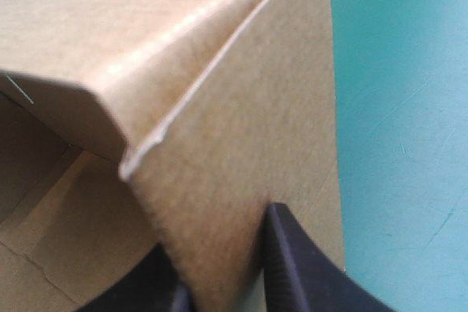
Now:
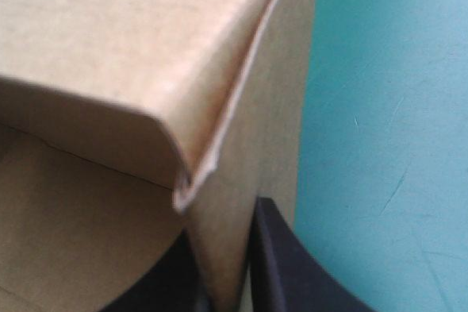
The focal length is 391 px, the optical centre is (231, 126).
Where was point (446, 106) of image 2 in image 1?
out of view
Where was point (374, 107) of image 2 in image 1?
[423, 136]
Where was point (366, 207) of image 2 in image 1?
[412, 238]
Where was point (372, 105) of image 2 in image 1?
[421, 134]
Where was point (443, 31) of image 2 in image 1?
out of view
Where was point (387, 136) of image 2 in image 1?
[436, 167]
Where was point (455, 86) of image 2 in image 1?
out of view
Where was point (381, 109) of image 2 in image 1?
[430, 138]
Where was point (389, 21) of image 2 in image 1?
[441, 49]
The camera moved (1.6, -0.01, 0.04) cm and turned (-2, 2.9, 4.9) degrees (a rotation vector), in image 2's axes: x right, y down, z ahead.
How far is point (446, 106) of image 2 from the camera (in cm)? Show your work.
In image 1: out of view, so can't triangulate
Depth ≈ 23.8 cm
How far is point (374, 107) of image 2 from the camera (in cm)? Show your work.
In image 1: (423, 136)
Lens distortion: small
With the camera's turn undone = (423, 136) rotated by (2, -2.9, -4.9) degrees = (399, 107)
Parallax in x = 399 - 374 = 25 px
Pixels from centre = 399 - 231 = 168 px
Depth = (focal length * move right - pixels from centre * move ahead) / parallax = (391 * 1.6 - 168 * 0.04) / 25 = (625.6 - 6.72) / 25 = 618.88 / 25 = 24.8 cm
